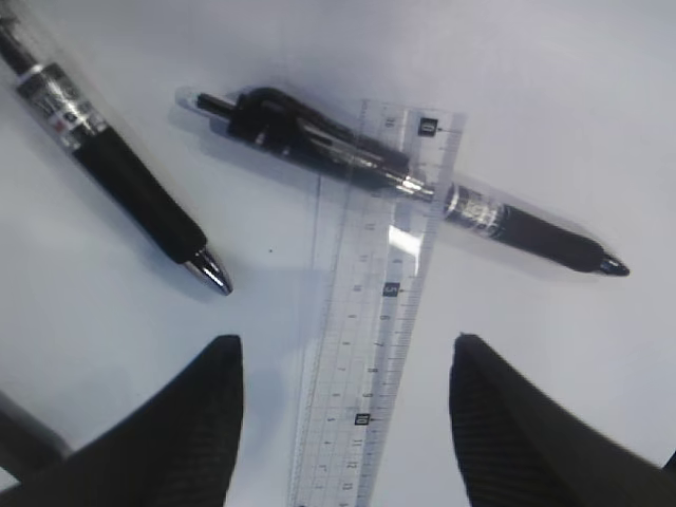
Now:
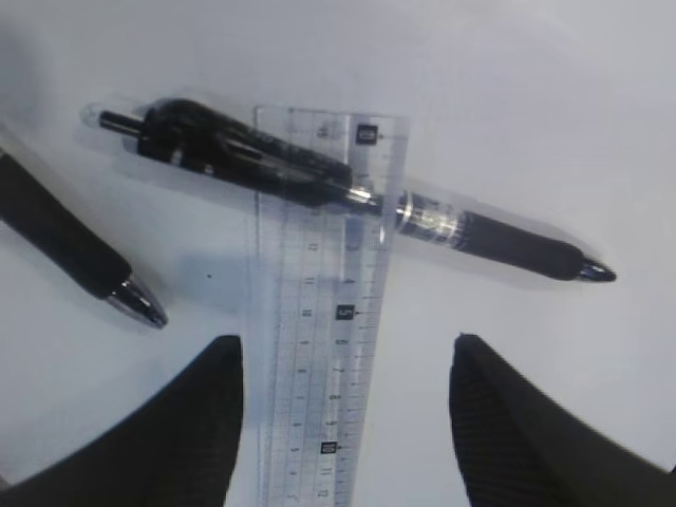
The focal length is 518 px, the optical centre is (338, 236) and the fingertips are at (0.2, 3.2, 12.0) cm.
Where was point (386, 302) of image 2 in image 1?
[428, 283]
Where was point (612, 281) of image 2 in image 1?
[625, 275]
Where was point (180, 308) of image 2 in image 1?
[244, 278]
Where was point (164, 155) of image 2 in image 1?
[250, 136]
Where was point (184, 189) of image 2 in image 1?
[259, 170]
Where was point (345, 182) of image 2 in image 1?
[403, 170]
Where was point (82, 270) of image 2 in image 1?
[167, 236]
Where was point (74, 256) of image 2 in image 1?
[161, 222]
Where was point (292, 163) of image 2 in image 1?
[358, 149]
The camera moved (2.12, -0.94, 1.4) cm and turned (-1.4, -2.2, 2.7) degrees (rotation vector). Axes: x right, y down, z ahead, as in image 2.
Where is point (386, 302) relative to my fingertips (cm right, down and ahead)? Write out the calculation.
In image 1: (428, 283)
Lens distortion: small
With the camera's turn undone = (428, 283) rotated by (1.4, 2.2, -2.7) degrees = (450, 266)
Parallax in x = 450 - 386 = 64 px
Pixels from centre = 450 - 338 = 112 px
Depth = (focal length * move right - pixels from centre * move ahead) / parallax = (518 * 2.12 - 112 * 1.4) / 64 = (1098.16 - 156.8) / 64 = 941.36 / 64 = 14.7 cm
Right of the camera = (x - centre x) * depth / focal length = (386 - 338) * 14.7 / 518 = 1.4 cm
Down from the camera = (y - centre y) * depth / focal length = (302 - 236) * 14.7 / 518 = 1.9 cm
Offset = (right, down, depth) - fingertips = (1.4, 1.9, 14.7) - (0.2, 3.2, 12.0) = (1.2, -1.3, 2.7) cm
Between the fingers? no
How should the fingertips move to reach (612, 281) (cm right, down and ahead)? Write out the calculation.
In image 1: (625, 275)
Lens distortion: small
With the camera's turn undone = (625, 275) rotated by (1.4, 2.2, -2.7) degrees = (652, 249)
Parallax in x = 652 - 612 = 40 px
Pixels from centre = 652 - 338 = 314 px
Depth = (focal length * move right - pixels from centre * move ahead) / parallax = (518 * 2.12 - 314 * 1.4) / 40 = (1098.16 - 439.6) / 40 = 658.56 / 40 = 16.5 cm
Right of the camera = (x - centre x) * depth / focal length = (612 - 338) * 16.5 / 518 = 8.7 cm
Down from the camera = (y - centre y) * depth / focal length = (281 - 236) * 16.5 / 518 = 1.4 cm
Offset = (right, down, depth) - fingertips = (8.7, 1.4, 16.5) - (0.2, 3.2, 12.0) = (8.5, -1.8, 4.5) cm
Between the fingers? no
